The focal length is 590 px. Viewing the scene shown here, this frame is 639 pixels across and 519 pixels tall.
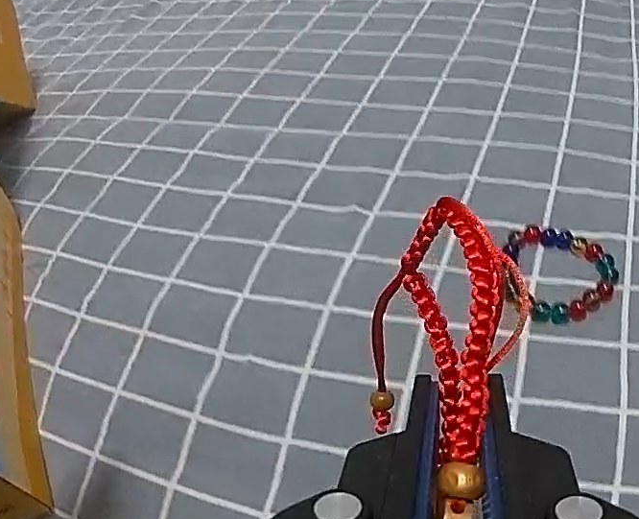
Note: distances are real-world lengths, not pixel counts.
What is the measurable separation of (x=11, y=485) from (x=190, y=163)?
25.1 cm

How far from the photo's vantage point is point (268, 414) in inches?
10.81

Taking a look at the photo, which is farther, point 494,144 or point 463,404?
point 494,144

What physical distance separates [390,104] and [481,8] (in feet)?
0.588

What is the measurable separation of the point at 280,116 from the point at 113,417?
24.8 cm

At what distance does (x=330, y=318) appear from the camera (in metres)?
0.302

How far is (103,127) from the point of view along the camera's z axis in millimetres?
470

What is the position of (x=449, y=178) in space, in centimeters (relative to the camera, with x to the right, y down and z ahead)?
(8.0, -5.0, 35.7)

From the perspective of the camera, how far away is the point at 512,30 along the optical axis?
1.563ft

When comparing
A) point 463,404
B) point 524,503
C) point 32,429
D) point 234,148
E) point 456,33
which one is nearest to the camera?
point 524,503

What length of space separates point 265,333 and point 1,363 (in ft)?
0.499

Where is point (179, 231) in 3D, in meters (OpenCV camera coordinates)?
(-0.089, -0.017, 0.367)

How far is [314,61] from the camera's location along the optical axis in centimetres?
48.3

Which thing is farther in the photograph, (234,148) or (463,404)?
(234,148)

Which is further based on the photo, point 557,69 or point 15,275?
point 557,69

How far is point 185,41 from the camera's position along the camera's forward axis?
556 millimetres

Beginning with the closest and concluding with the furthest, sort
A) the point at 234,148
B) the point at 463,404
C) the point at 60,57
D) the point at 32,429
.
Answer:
the point at 463,404 → the point at 32,429 → the point at 234,148 → the point at 60,57

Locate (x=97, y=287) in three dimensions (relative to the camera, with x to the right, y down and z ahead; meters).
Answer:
(-0.139, 0.017, 0.348)

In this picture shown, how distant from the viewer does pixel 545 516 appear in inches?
2.77

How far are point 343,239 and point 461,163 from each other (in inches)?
3.72

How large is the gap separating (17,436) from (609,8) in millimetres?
592

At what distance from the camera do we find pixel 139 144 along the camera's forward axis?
1.447 ft

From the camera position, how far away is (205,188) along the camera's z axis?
1.285 ft
